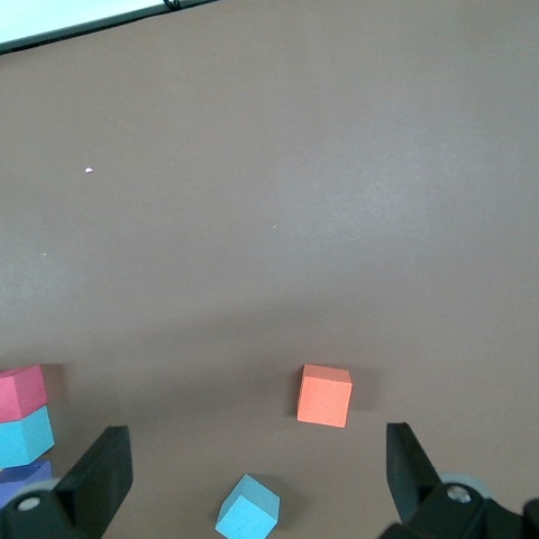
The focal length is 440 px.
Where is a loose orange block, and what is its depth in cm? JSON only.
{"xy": [325, 396], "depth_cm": 55.2}
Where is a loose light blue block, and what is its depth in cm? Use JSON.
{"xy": [247, 509], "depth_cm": 56.5}
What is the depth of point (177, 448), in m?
0.625
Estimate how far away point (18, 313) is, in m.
0.624
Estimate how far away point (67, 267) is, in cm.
61.7
